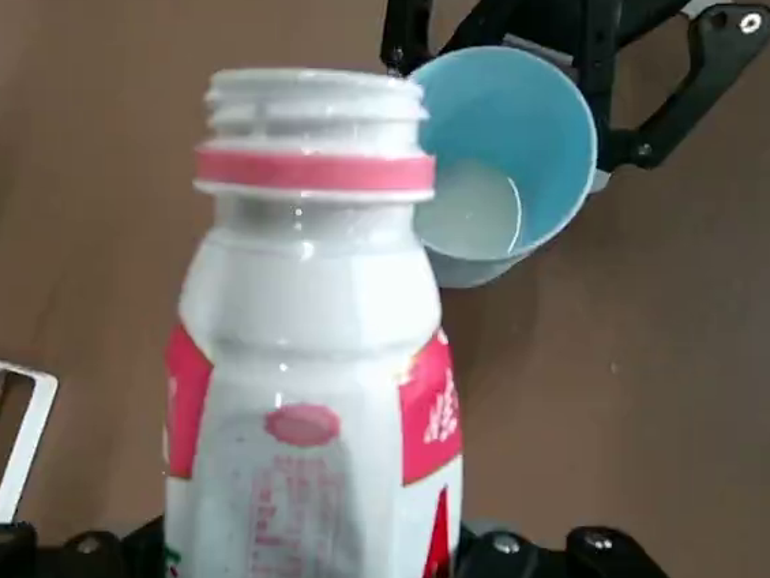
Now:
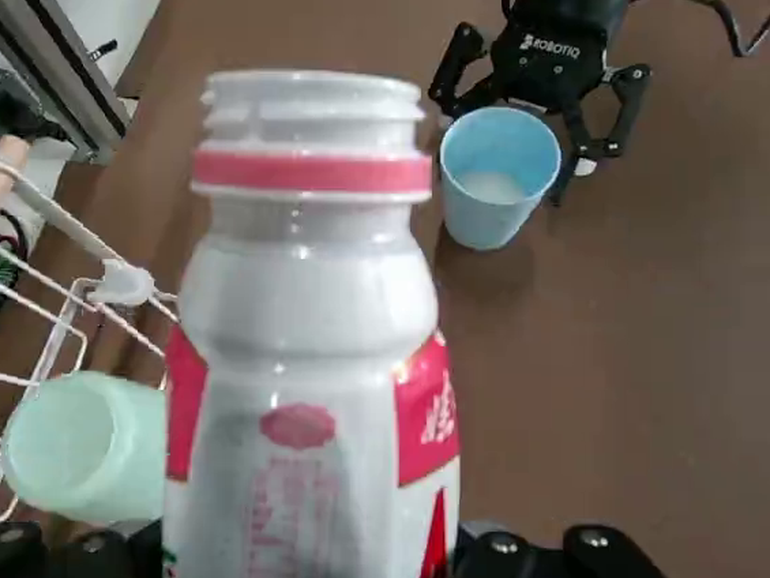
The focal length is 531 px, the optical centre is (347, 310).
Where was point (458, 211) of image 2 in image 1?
hidden
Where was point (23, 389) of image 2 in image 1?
out of view
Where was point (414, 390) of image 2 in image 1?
moved
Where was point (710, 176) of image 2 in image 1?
out of view
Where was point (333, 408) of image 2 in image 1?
moved
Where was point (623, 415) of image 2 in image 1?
hidden
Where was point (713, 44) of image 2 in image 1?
out of view
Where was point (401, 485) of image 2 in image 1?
moved
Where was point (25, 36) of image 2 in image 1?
out of view
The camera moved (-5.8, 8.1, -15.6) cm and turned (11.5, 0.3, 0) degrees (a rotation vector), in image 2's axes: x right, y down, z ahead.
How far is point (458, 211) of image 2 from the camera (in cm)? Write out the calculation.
In image 1: hidden, so can't triangulate
Depth ≈ 36.6 cm
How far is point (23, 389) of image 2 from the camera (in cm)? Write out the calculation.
In image 1: out of view, so can't triangulate
Depth ≈ 39.2 cm
